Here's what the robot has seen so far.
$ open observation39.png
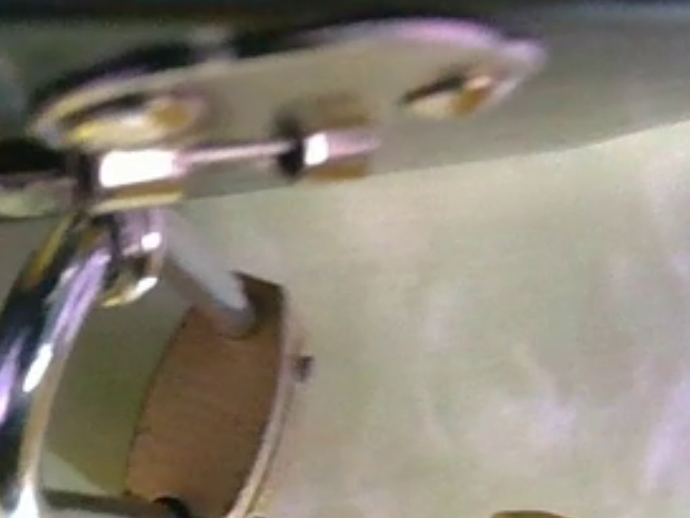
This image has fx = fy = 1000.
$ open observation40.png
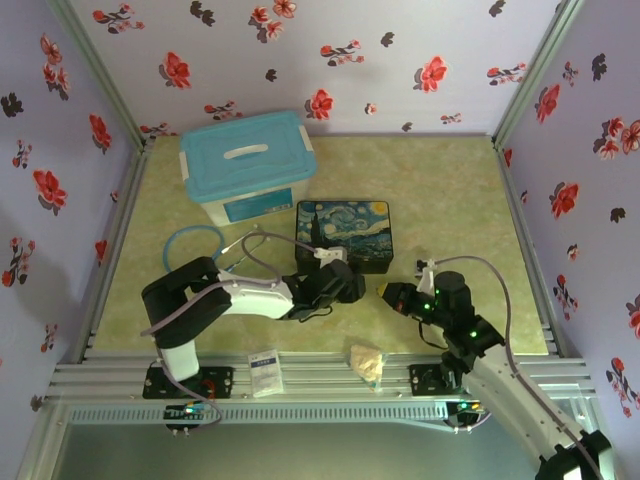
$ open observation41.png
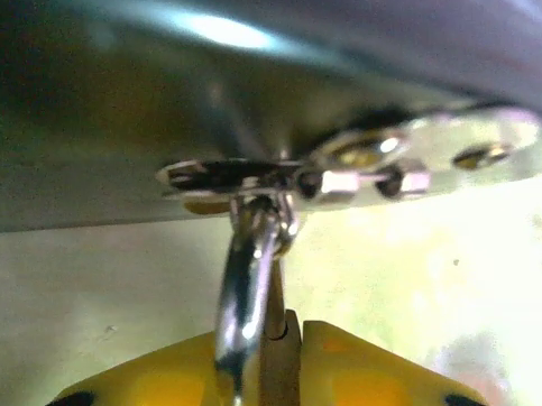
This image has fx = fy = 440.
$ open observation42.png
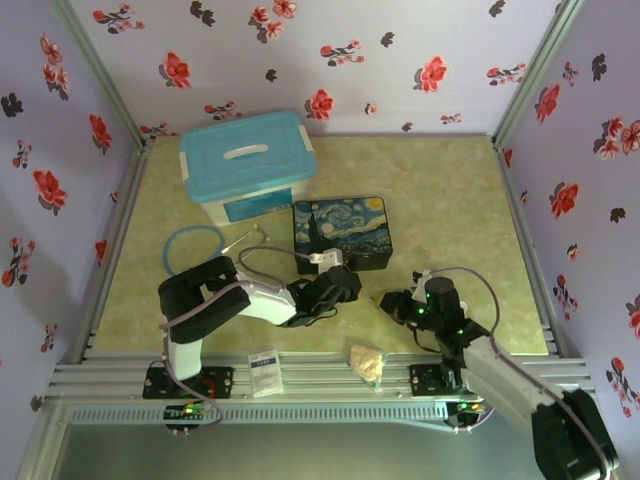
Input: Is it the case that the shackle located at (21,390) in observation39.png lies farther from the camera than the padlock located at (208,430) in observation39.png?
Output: No
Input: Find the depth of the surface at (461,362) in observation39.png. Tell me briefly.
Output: 149 mm from the camera.
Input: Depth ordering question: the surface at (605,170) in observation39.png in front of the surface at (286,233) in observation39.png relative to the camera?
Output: No
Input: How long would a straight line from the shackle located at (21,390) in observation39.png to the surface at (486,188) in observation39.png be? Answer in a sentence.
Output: That's roughly 93 mm.
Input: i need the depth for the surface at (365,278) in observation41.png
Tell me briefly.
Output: Close to 146 mm.
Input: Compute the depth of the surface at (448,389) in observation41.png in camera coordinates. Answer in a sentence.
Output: The camera is 66 mm from the surface at (448,389) in observation41.png.
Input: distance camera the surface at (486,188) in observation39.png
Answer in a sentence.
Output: It's about 156 mm away.
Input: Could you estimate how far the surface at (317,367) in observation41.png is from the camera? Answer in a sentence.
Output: I'd estimate 73 mm.
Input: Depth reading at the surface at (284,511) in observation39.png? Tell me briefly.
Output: 128 mm from the camera.
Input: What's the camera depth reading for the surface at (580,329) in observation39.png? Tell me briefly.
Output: Approximately 165 mm.
